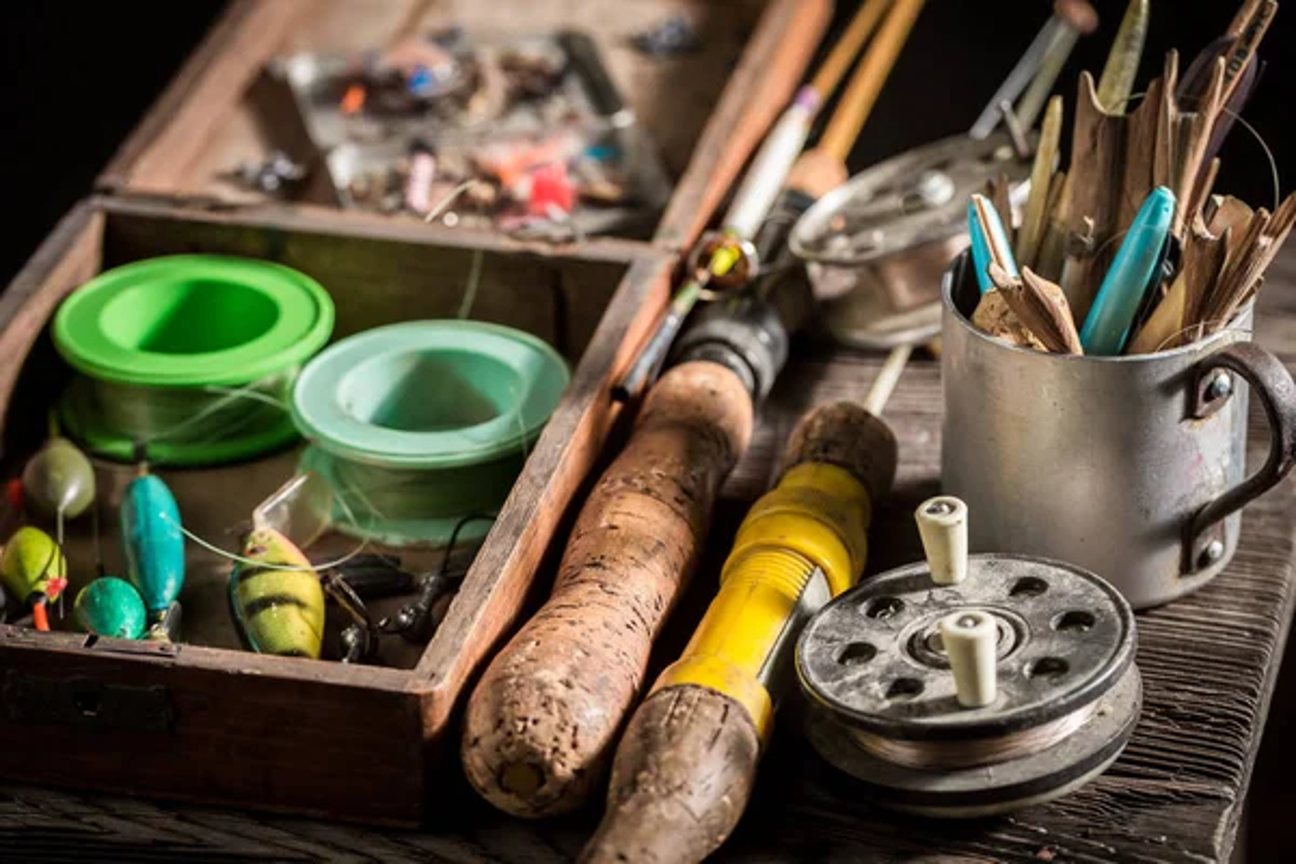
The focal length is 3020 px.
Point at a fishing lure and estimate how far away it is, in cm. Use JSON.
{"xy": [152, 543], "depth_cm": 84.7}
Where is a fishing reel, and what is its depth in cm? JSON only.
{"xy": [970, 679], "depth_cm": 72.3}
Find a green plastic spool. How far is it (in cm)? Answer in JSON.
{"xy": [189, 348], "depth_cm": 96.1}
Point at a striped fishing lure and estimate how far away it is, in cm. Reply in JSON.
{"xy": [277, 597], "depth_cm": 81.6}
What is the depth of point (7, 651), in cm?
76.8
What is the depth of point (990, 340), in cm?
79.1
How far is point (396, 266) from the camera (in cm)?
95.5
